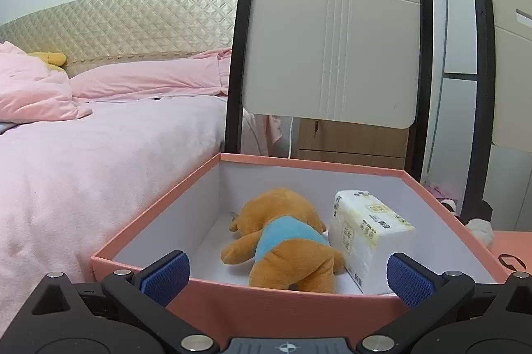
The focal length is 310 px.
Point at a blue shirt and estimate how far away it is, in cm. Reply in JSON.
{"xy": [283, 229], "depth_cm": 33.2}
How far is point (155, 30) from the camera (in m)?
1.085
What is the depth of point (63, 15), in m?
1.042
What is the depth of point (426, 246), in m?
0.340
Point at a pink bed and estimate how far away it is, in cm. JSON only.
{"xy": [64, 160], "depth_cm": 22.2}
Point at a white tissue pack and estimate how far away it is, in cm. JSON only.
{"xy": [366, 234], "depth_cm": 32.4}
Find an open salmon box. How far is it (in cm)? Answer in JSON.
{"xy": [282, 306], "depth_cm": 15.7}
